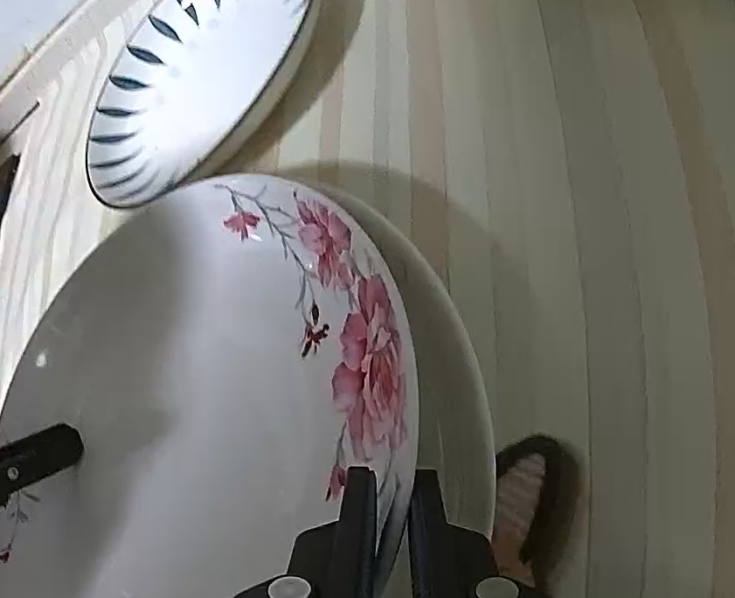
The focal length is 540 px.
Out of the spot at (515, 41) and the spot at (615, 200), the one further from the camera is the spot at (515, 41).
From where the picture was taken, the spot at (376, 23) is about 227 mm away.
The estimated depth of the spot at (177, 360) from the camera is 200 mm.
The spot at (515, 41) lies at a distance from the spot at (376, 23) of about 72 mm.
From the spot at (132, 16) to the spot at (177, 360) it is 338 mm.
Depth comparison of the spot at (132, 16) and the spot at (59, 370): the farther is the spot at (132, 16).
